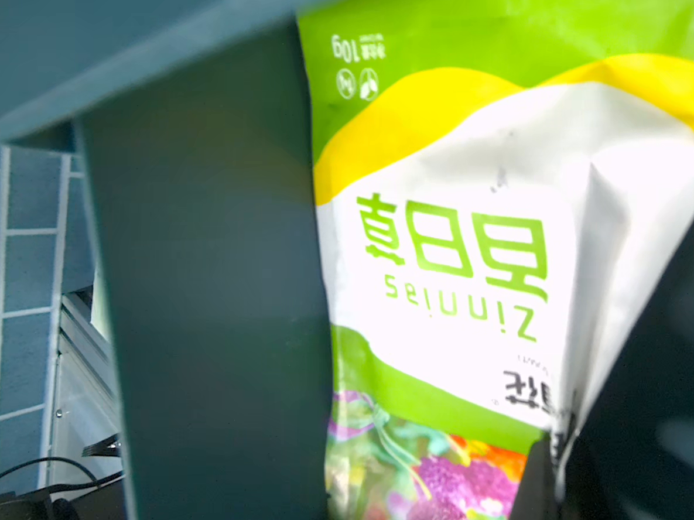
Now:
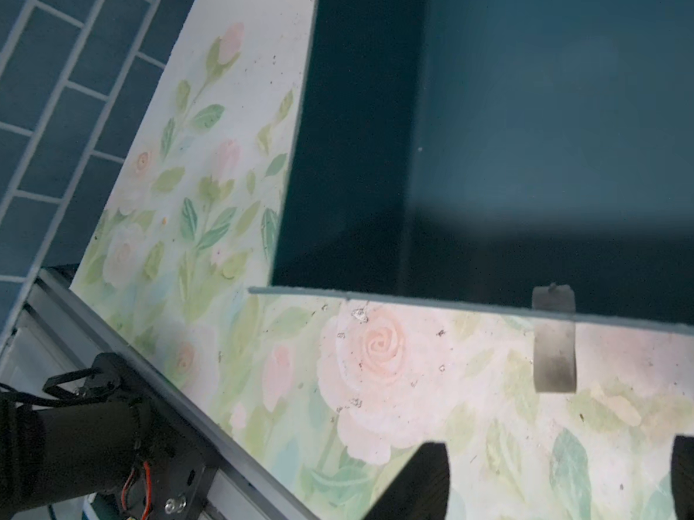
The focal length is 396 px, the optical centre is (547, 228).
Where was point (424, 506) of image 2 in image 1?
on the gripper
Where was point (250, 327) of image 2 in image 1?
hidden
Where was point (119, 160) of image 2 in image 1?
hidden
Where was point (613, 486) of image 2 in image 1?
out of view
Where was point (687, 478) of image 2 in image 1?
on the gripper
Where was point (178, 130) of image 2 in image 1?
hidden
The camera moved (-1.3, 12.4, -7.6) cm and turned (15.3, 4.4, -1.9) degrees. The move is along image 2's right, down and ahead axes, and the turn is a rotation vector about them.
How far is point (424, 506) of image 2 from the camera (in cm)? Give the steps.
Same point in image 1: it moves with the camera, so can't triangulate
Depth by eye ≈ 7.8 cm
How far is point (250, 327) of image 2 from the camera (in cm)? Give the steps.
Same point in image 1: hidden, so can't triangulate
Depth by eye ≈ 32.2 cm
